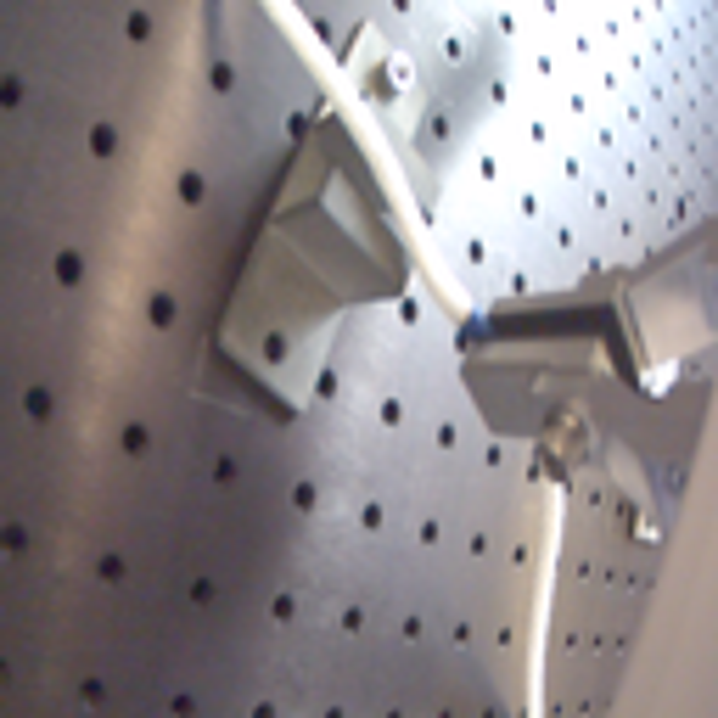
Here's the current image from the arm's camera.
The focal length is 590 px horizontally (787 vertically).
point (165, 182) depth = 138 millimeters
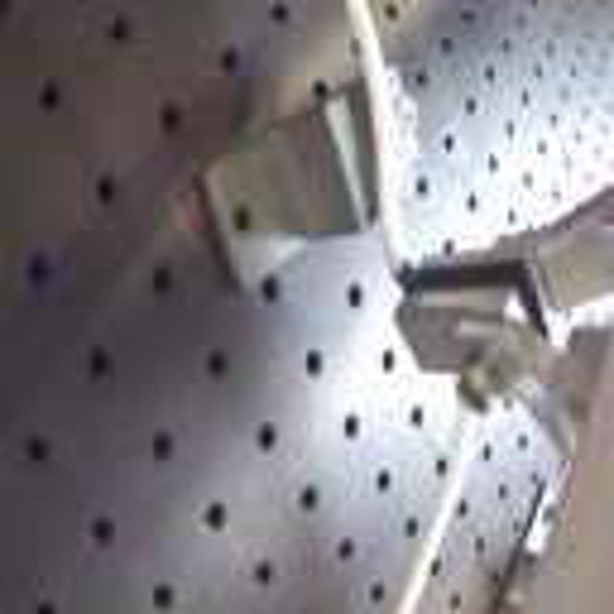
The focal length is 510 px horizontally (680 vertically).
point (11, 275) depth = 111 millimeters
